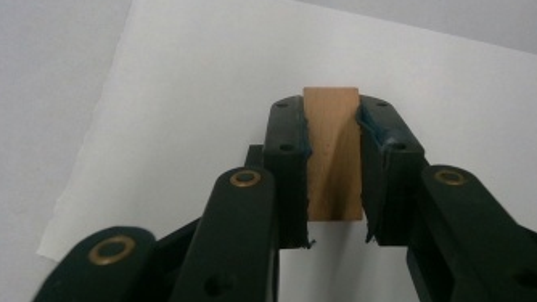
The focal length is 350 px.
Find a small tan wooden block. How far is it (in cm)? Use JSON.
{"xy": [330, 103], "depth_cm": 10.3}
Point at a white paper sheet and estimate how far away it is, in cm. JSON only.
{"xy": [224, 48], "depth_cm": 11.8}
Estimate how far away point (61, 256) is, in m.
0.11
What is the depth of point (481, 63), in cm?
12.0
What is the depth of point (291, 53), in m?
0.12
